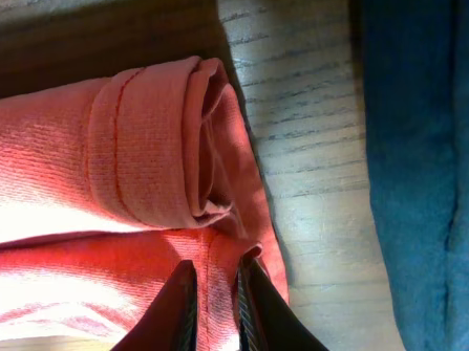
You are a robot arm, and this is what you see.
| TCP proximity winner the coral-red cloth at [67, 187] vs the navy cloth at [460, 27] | The coral-red cloth. |
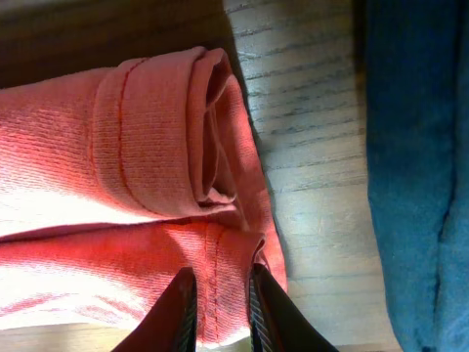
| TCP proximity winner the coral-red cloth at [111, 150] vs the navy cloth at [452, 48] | The coral-red cloth. |
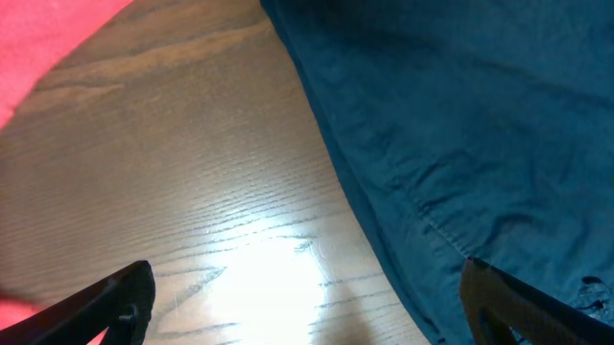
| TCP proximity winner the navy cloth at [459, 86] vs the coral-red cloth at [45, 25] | The navy cloth. |
